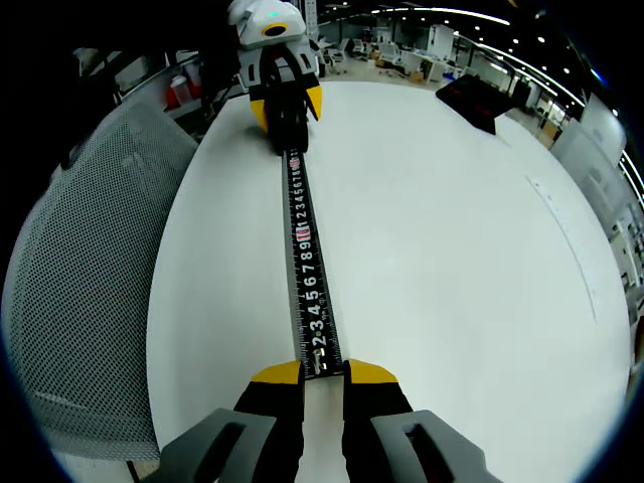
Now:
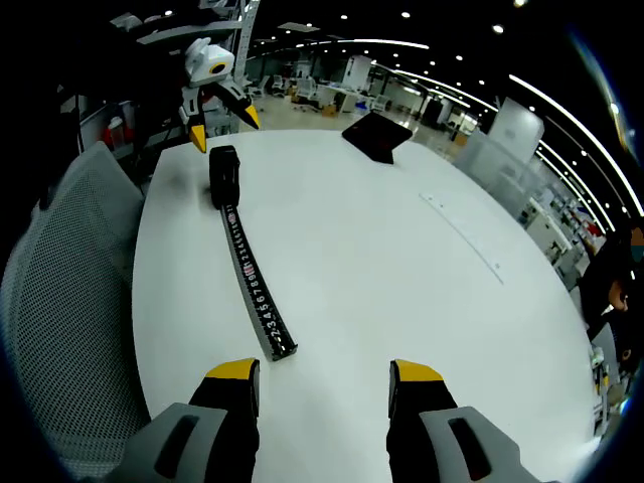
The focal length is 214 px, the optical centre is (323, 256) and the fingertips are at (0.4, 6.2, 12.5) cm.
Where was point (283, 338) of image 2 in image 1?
[328, 352]
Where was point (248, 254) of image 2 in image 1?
[306, 211]
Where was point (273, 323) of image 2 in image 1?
[319, 324]
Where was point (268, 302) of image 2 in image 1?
[320, 289]
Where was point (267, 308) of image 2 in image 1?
[316, 298]
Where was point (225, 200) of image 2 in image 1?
[290, 144]
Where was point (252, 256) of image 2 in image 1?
[312, 215]
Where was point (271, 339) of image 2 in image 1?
[309, 350]
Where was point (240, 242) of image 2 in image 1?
[300, 193]
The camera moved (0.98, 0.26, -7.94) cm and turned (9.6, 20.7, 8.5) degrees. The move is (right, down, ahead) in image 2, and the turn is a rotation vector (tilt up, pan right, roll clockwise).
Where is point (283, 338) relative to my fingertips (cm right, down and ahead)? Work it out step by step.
In image 1: (328, 352)
Lens distortion: small
Without the rotation = (328, 352) rotated by (-9.6, -20.7, -8.5) degrees = (264, 410)
Disparity in y = 410 - 338 = 72 px
Pixels from centre = 410 - 256 = 154 px
Depth = (focal length * move down - pixels from centre * move ahead) / disparity = (214 * 0.26 - 154 * (-7.94)) / 72 = (55.64 - (-1222.76)) / 72 = 1278.4 / 72 = 17.8 cm
Right of the camera: about -3.6 cm
Down from the camera: about 7.4 cm
Offset = (right, down, depth) - fingertips = (-3.6, 7.4, 17.8) - (0.4, 6.2, 12.5) = (-4.0, 1.2, 5.3) cm
Between the fingers? no
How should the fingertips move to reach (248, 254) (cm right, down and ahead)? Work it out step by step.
In image 1: (306, 211)
Lens distortion: too large to triangulate
Depth: about 23.9 cm
Right of the camera: about -8.8 cm
Down from the camera: about -0.3 cm
Offset = (right, down, depth) - fingertips = (-8.8, -0.3, 23.9) - (0.4, 6.2, 12.5) = (-9.2, -6.5, 11.4) cm
Between the fingers? no
